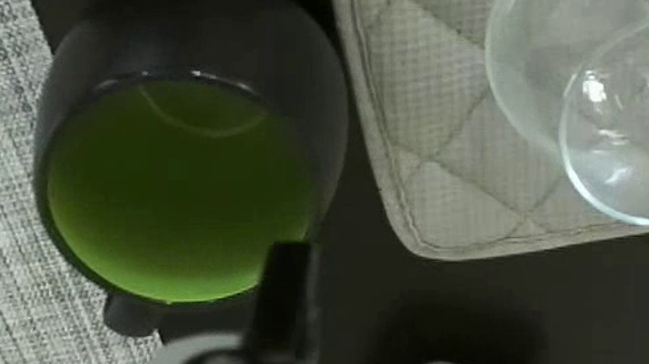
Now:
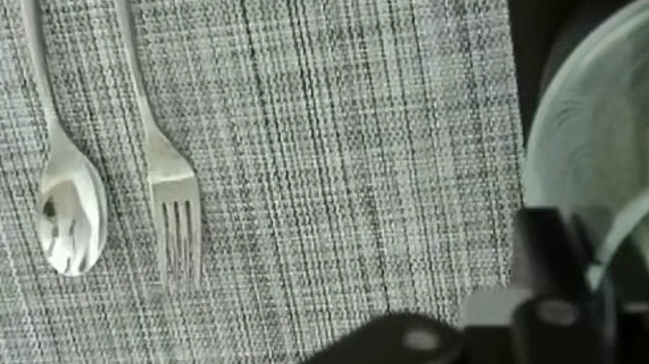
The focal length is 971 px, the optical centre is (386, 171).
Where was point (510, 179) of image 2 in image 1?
hidden
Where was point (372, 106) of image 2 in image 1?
out of view
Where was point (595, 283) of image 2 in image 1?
on the gripper
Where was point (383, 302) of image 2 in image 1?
out of view
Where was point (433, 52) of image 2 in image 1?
out of view
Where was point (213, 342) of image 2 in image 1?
out of view
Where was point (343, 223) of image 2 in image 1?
out of view
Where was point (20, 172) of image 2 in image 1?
out of view
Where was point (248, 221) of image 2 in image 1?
out of view
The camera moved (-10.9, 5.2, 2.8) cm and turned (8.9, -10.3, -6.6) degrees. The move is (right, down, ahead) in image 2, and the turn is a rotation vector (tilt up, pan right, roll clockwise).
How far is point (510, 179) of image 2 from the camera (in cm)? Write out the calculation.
In image 1: hidden, so can't triangulate
Depth ≈ 40.1 cm
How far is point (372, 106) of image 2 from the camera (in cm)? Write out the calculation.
In image 1: out of view, so can't triangulate
Depth ≈ 39.9 cm
